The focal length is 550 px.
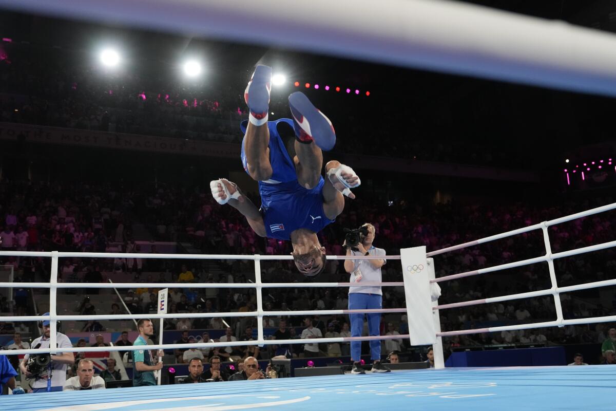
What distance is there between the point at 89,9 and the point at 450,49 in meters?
0.35

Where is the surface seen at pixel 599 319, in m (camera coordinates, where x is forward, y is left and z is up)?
(3.25, -1.73, -0.67)

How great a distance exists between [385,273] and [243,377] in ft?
22.1

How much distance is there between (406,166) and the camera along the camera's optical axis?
16453mm

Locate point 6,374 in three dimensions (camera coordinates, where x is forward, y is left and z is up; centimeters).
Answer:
(411, 226, -126)

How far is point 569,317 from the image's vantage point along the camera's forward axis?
11531 millimetres

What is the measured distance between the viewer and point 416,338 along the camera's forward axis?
484 cm

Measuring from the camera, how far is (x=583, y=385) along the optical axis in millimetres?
2469

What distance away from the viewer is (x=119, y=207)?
13336 millimetres

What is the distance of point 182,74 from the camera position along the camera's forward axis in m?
14.6

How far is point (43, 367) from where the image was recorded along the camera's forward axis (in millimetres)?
4449

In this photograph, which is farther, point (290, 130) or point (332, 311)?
point (332, 311)

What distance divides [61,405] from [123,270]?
8171mm

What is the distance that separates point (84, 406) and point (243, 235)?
399 inches

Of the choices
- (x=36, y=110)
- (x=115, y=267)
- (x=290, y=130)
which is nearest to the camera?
(x=290, y=130)

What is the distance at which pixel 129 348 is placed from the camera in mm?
4012

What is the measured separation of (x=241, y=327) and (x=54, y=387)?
13.9 feet

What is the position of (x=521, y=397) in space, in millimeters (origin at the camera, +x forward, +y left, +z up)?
(2094, -815, -735)

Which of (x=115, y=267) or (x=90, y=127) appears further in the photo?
(x=90, y=127)

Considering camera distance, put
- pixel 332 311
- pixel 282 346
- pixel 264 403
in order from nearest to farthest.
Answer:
pixel 264 403
pixel 332 311
pixel 282 346

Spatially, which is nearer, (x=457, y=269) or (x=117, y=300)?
(x=117, y=300)

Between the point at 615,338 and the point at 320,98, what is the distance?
454 inches

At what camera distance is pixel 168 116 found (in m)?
14.0
